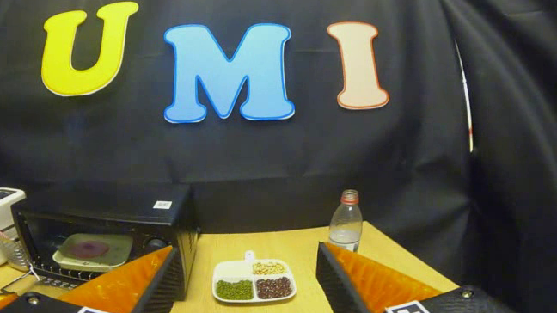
* **3D distance between the point at [211, 75] and the point at [168, 72] (m):** 0.11
* **depth of the oven located at [172, 220] (m):** 0.40
* **relative depth the point at [333, 70] wrt the point at [59, 206] (m):** 0.30
* **the point at [211, 75] depth estimate (m):** 0.62
* **the point at [116, 82] observed depth (m):** 0.58
